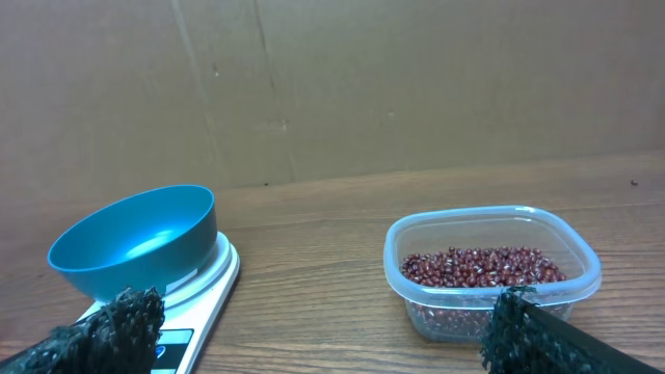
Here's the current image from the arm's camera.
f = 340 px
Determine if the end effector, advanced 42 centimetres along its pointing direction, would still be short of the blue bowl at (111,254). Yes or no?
no
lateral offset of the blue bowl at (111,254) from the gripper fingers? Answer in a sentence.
To line the gripper up with the blue bowl at (111,254), it needs to move 26.6 centimetres left.
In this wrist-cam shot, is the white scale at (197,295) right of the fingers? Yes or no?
no
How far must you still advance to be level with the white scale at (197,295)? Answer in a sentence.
Projected onto the approach axis, the distance from the fingertips to the white scale at (197,295) comes to 20.3 centimetres.
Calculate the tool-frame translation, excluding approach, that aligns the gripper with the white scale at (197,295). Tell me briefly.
Shift 14.1 centimetres left and 18.3 centimetres down.
